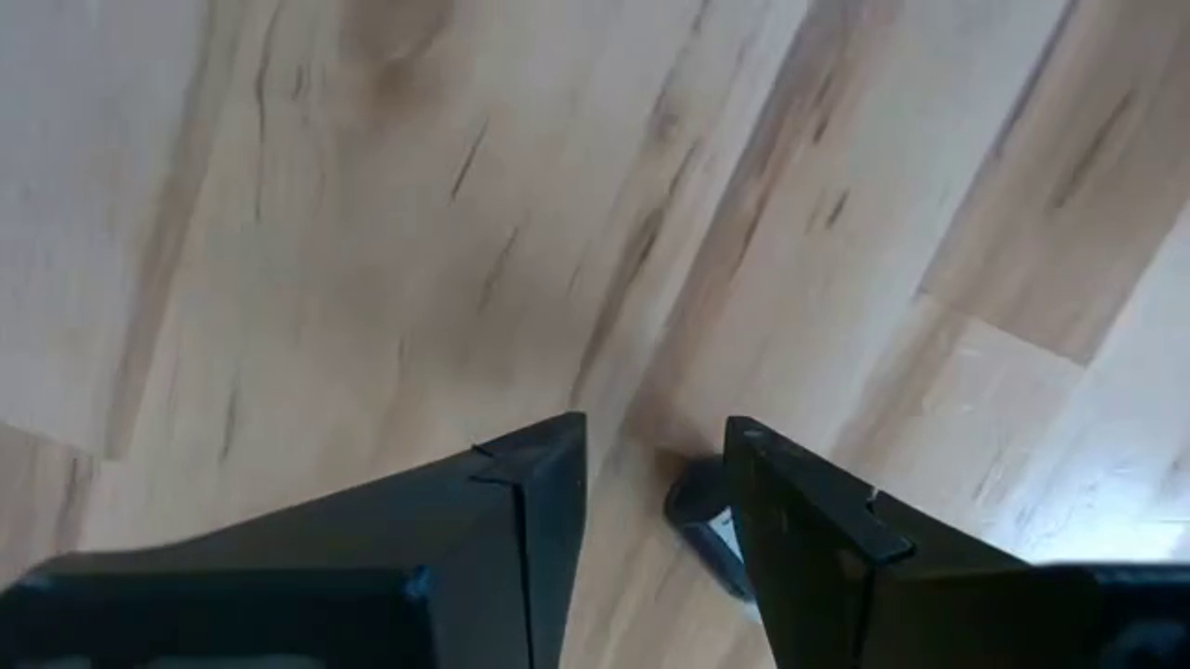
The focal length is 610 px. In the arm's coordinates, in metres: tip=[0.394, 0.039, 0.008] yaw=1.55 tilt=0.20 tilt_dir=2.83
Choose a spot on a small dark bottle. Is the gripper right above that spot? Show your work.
Small dark bottle: pixel (703, 511)
Going straight down, the gripper lands at: (653, 414)
Gap right in the image ≈ 0.010 m
Gap up in the image ≈ -0.019 m
Image right, in the arm's axes = (cos(yaw), sin(yaw)) = (cos(1.55), sin(1.55)) = (0.021, 1.000)
Image up, in the arm's axes = (-sin(yaw), cos(yaw)) = (-1.000, 0.021)
Move = gap right × image right + gap up × image up = 0.010 × (0.021, 1.000) + (-0.019) × (-1.000, 0.021) = (0.019, 0.010) m
Target = tip + move = (0.394, 0.039) + (0.019, 0.010) = (0.413, 0.049) m
Distance to move = √(0.019² + 0.010²) = 0.021 m
Lined up (within 0.02 m)? 0.021 ≥ 0.02, so no
